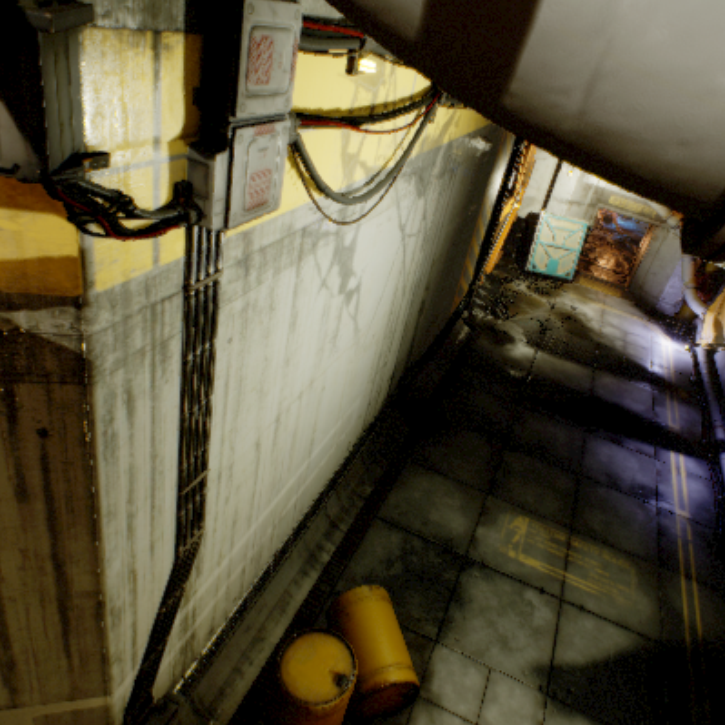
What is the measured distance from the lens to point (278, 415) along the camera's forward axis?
550 cm

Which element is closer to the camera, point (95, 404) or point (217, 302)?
point (95, 404)

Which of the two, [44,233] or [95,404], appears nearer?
[44,233]

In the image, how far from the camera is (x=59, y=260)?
8.61 feet

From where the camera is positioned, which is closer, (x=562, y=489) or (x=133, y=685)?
(x=133, y=685)

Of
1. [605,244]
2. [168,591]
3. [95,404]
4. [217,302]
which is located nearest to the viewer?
[95,404]

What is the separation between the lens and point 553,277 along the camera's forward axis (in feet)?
61.3

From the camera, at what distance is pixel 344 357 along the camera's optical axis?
672 centimetres

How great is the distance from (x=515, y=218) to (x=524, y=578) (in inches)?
537

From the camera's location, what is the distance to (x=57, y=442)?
316cm

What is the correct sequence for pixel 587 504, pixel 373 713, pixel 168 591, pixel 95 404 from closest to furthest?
pixel 95 404, pixel 168 591, pixel 373 713, pixel 587 504

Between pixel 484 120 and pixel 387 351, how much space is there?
393cm

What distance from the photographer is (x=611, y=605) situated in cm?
836

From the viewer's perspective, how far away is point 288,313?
4.81m

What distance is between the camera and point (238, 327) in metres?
4.14

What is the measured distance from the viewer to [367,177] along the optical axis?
208 inches

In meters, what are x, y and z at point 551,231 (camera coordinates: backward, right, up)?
(-18.19, 6.17, 4.26)

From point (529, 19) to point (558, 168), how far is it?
19050mm

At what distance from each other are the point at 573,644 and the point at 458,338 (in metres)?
7.81

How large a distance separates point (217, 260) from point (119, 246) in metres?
0.78

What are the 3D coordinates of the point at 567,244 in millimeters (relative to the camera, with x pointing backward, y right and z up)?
(-18289, 6754, 3881)

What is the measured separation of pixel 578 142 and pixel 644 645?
8.86 meters

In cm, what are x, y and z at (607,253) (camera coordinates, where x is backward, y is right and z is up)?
(-2184, 969, 431)
